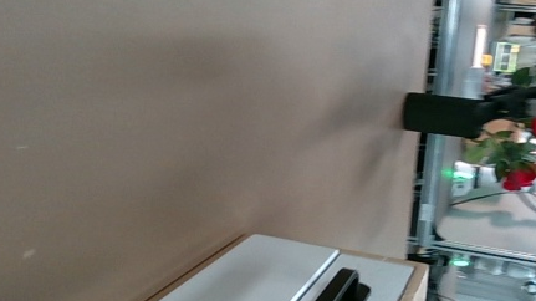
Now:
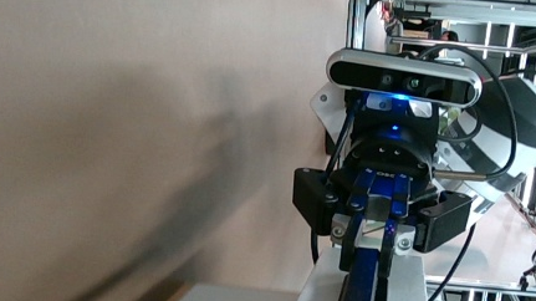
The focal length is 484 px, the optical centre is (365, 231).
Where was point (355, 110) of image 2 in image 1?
moved
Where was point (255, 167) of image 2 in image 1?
[319, 140]
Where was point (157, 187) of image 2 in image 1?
[226, 156]
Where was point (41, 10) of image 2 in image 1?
[145, 42]
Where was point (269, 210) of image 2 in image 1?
[334, 178]
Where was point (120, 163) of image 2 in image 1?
[197, 139]
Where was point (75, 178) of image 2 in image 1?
[165, 150]
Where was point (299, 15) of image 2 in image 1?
[371, 3]
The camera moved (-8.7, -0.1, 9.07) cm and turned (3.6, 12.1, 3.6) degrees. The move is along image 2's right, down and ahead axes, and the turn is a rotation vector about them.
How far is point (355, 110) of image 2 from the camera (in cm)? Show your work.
Match in image 1: it moved, so can't triangulate
Depth ≈ 35.8 cm
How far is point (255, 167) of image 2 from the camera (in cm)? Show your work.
Match in image 1: (319, 140)
Lens distortion: small
Without the rotation = (319, 140) rotated by (-3.6, -12.1, -3.6) degrees = (208, 174)
Disparity in x = 208 − 255 = -47 px
Pixels from centre = 208 − 365 = -157 px
Depth = (focal length × move right − pixels from centre × move ahead) ÷ disparity = (484 × (-8.7) − (-157) × 9.07) ÷ (-47) = (-4210.8 − (-1423.99)) ÷ (-47) = -2786.81 ÷ (-47) = 59.3 cm
